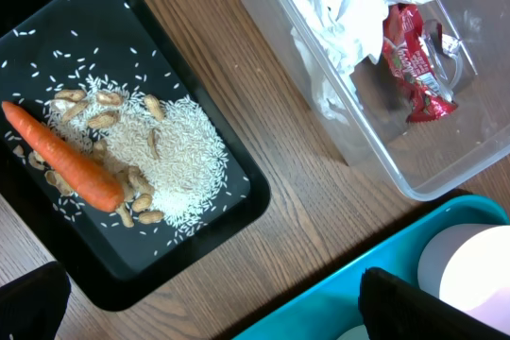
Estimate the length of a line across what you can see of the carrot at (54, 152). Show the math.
True size: about 13.1 cm
Edges: (3, 110), (118, 204)
Apparent size = sqrt((118 - 3)^2 + (204 - 110)^2) = 149 px
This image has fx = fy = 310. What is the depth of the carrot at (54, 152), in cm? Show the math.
Distance from the camera = focal length * true size / apparent size = 310 * 13.1 / 149 = 27.3 cm
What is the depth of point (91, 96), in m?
0.28
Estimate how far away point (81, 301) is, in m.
0.31
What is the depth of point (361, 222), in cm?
32.0
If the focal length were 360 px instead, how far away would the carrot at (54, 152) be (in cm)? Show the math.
Distance from the camera = focal length * true size / apparent size = 360 * 13.1 / 149 = 31.7 cm
